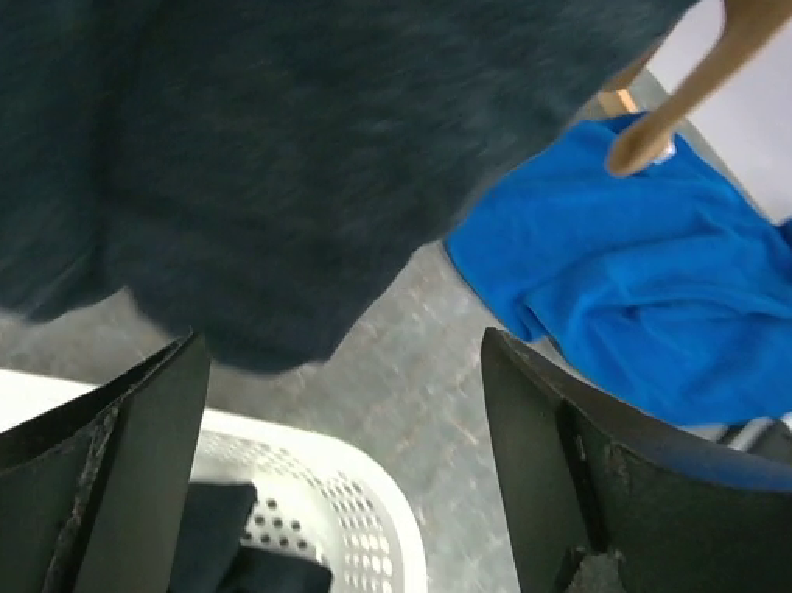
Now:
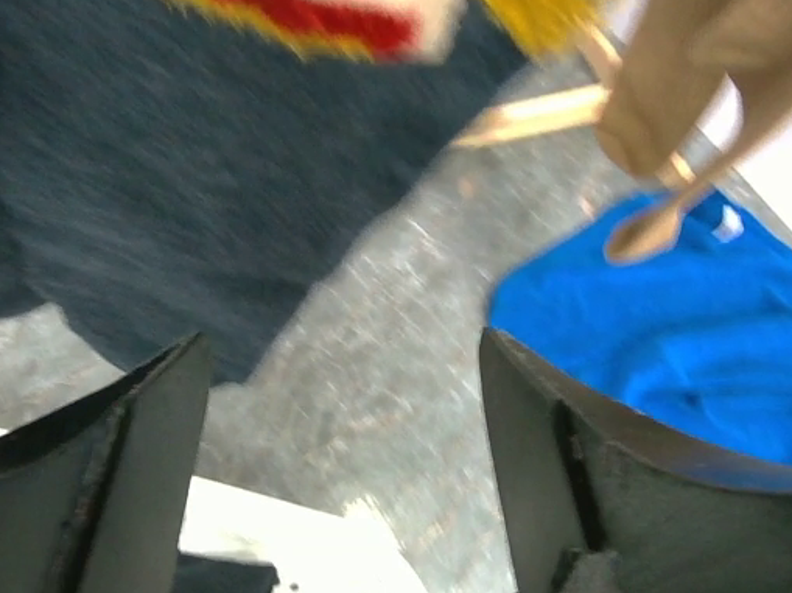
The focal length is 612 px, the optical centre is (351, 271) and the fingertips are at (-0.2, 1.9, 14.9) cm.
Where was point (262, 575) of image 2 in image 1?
[242, 494]
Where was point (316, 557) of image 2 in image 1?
[293, 474]
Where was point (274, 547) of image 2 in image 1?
[252, 467]
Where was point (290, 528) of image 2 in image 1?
[270, 446]
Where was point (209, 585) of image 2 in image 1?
[194, 506]
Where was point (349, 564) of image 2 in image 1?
[326, 477]
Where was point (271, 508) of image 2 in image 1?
[247, 431]
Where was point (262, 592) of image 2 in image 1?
[244, 510]
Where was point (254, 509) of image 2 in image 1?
[231, 432]
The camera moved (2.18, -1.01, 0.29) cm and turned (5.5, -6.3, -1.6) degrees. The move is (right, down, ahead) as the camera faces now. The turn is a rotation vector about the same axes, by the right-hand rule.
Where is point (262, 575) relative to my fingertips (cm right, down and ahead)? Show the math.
In image 1: (242, 494)
Lens distortion: small
With the camera's turn undone = (242, 494) rotated by (-5.5, 6.3, 1.6) degrees = (300, 557)
Parallax in x = 300 - 262 = 38 px
Pixels from centre = 300 - 351 = -51 px
Depth = (focal length × move right - pixels from centre × move ahead) / parallax = (612 × 2.18 - (-51) × 0.29) / 38 = (1334.16 - (-14.79)) / 38 = 1348.95 / 38 = 35.5 cm
Right of the camera ≈ -5.2 cm
Down from the camera ≈ 17.8 cm
Offset = (right, down, depth) - fingertips = (-5.2, 17.8, 35.5) - (-0.2, 1.9, 14.9) = (-5.0, 15.9, 20.6) cm
Is that point where the fingertips would close? no
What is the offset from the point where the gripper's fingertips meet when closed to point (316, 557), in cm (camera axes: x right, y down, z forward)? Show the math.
In image 1: (293, 474)
Lens distortion: small
With the camera's turn undone = (293, 474) rotated by (-5.5, 6.3, 1.6) degrees = (353, 540)
Parallax in x = 353 - 316 = 37 px
Pixels from centre = 353 - 351 = 2 px
Depth = (focal length × move right - pixels from centre × move ahead) / parallax = (612 × 2.18 - 2 × 0.29) / 37 = (1334.16 - 0.58) / 37 = 1333.58 / 37 = 36.0 cm
Right of the camera ≈ -2.0 cm
Down from the camera ≈ 17.0 cm
Offset = (right, down, depth) - fingertips = (-2.0, 17.0, 36.0) - (-0.2, 1.9, 14.9) = (-1.8, 15.1, 21.1) cm
Is that point where the fingertips would close? no
